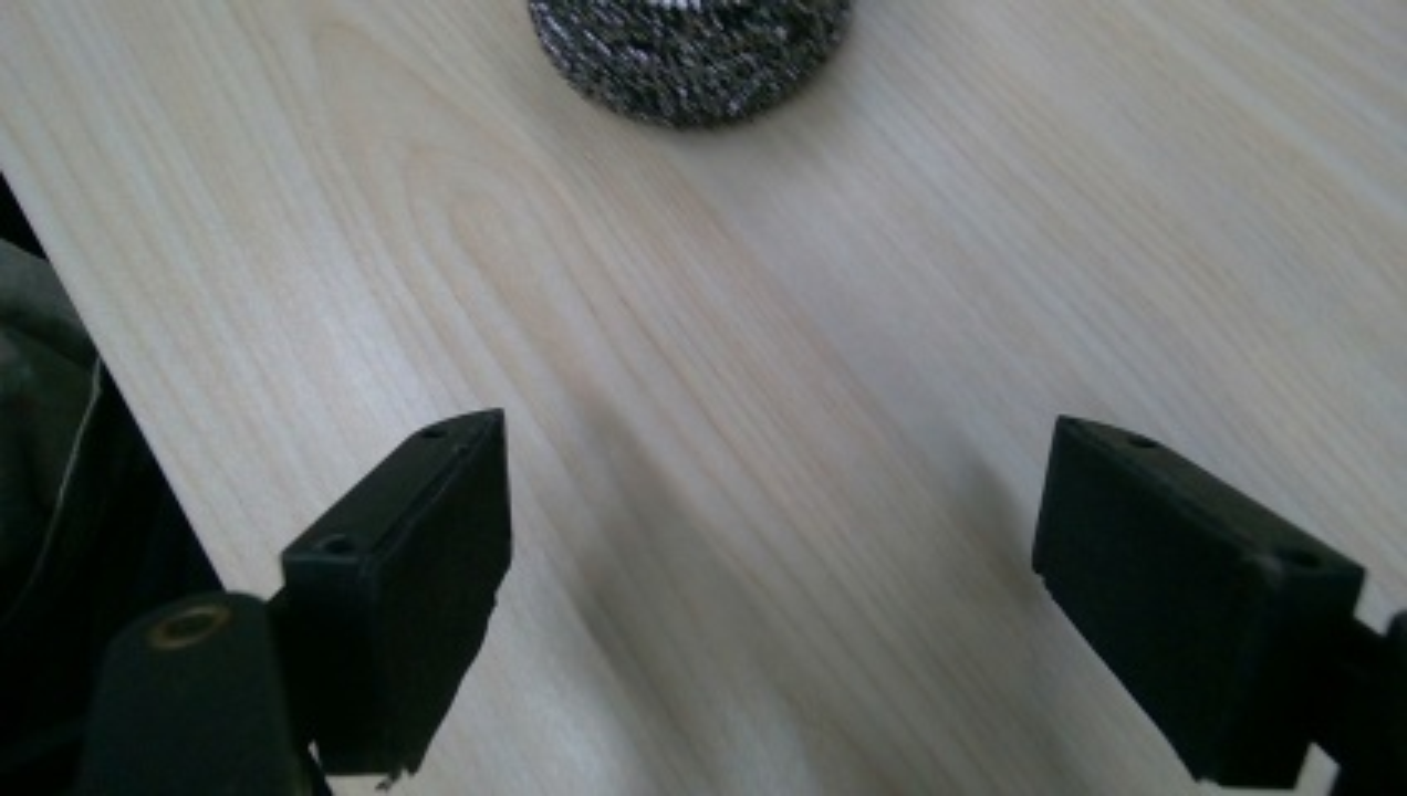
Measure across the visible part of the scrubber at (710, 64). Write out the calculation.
Physical span ≈ 4.9 cm
Edge pixels: (552, 64), (821, 64)
Span in pixels = 821 - 552 = 269 px
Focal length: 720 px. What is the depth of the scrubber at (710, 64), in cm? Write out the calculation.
Distance = focal length × physical span / span in pixels = 720 × 4.9 / 269 = 13.1 cm
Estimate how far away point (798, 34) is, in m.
0.125
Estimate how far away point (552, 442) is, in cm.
12.2
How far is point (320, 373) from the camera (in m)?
0.129
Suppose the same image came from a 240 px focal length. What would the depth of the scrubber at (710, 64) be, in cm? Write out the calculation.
Distance = focal length × physical span / span in pixels = 240 × 4.9 / 269 = 4.4 cm
